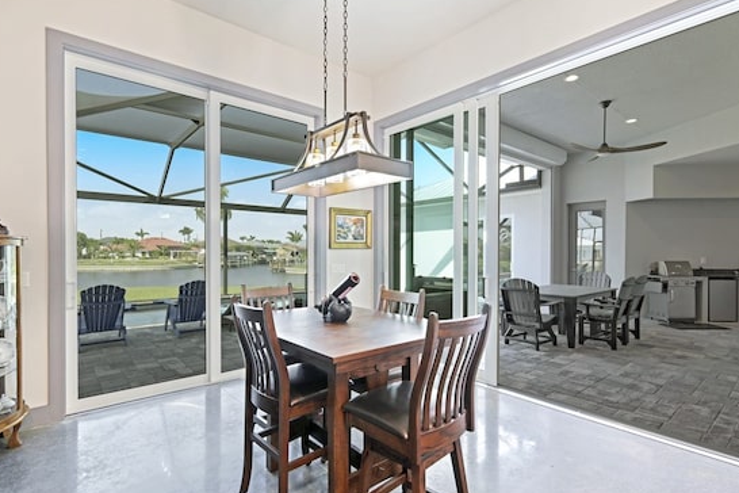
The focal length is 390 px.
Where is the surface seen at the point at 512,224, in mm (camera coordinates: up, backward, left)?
(516, -9253, -3362)

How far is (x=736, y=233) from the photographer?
7798 mm

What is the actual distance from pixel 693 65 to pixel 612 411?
4184 millimetres

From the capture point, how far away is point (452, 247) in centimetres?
410

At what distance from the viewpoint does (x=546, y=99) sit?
5.65 m

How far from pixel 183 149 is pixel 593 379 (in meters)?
4.56

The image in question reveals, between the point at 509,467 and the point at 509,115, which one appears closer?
the point at 509,467

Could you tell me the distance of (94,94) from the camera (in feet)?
10.5

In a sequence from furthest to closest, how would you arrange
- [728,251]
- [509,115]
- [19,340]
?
[728,251] > [509,115] > [19,340]

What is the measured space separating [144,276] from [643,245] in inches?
340

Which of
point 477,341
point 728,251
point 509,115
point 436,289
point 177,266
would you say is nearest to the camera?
point 477,341

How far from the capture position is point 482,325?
1.63m

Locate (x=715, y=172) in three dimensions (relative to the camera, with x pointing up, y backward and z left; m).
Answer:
(1.39, -7.47, -6.54)

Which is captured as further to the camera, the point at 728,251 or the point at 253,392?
the point at 728,251

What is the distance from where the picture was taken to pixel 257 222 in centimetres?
405

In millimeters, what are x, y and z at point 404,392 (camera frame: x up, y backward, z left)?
(-689, -1834, -164)

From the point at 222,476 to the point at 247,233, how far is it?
91.7 inches

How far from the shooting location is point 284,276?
426cm

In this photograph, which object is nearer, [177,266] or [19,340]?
[19,340]

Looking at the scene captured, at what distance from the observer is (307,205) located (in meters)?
4.41

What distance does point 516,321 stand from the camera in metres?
5.30

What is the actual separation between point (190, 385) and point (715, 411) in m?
4.46

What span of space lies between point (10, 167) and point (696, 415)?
5383mm
